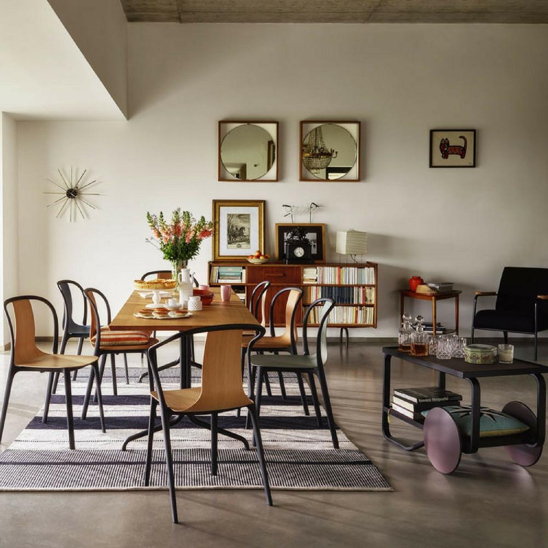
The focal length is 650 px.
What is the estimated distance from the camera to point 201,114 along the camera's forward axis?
7.35 meters

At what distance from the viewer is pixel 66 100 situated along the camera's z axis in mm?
6215

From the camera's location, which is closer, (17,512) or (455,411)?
(17,512)

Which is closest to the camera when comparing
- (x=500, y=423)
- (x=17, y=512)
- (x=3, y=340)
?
(x=17, y=512)

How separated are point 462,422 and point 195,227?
2213 mm

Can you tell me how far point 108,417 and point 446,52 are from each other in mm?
5580

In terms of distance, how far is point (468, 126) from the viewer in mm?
7496

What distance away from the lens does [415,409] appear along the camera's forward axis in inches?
144

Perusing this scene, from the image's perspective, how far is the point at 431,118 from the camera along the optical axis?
7461 mm

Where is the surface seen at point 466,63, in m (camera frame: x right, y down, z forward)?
(2.20, -2.41, 7.46)

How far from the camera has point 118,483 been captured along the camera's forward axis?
10.3 ft

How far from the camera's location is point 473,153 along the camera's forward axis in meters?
7.48

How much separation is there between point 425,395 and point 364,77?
4.72m

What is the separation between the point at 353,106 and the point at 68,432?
16.7ft

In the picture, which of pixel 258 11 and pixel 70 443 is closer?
pixel 70 443

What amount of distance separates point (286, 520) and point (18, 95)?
16.0 ft

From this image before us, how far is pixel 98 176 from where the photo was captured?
24.0 feet

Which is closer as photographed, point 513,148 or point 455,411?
point 455,411

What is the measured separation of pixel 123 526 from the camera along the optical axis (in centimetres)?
270

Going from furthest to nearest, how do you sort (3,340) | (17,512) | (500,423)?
(3,340)
(500,423)
(17,512)

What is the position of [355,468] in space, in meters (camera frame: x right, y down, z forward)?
(0.42, 1.01, 3.38)

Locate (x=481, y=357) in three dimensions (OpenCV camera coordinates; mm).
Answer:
(1094, 441, 3434)

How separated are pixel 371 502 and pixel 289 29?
5798 millimetres
